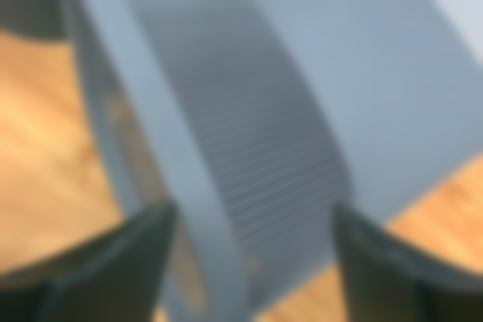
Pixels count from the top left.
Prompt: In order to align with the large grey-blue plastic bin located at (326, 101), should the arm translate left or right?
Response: right

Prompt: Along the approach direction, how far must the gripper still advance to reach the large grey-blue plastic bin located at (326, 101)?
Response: about 0.075 m

